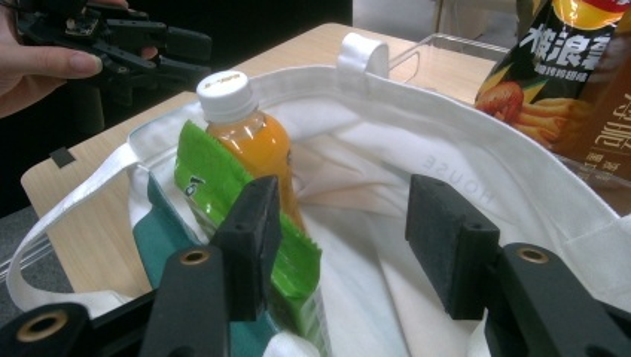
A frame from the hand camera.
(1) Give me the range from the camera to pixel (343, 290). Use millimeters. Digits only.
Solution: 260
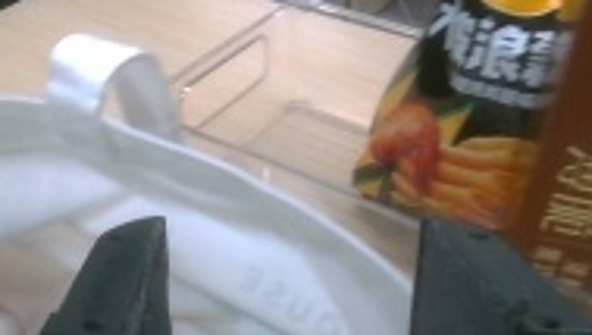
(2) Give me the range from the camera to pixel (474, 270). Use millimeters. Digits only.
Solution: 84
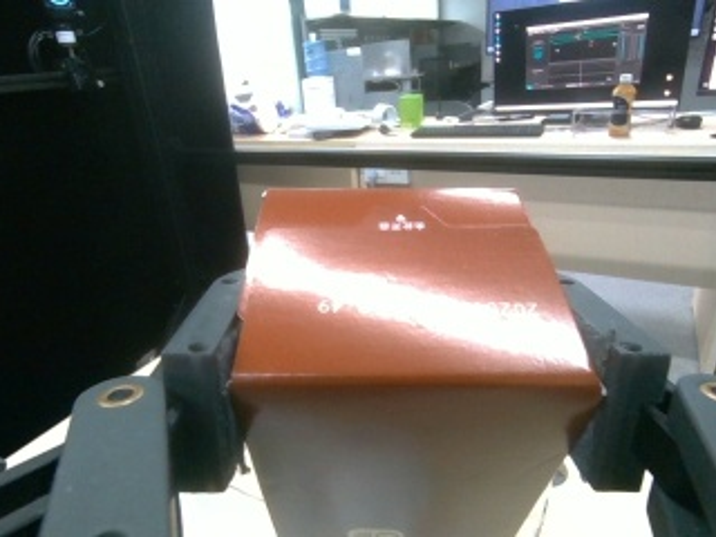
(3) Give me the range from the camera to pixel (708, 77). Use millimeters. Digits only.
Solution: 1453
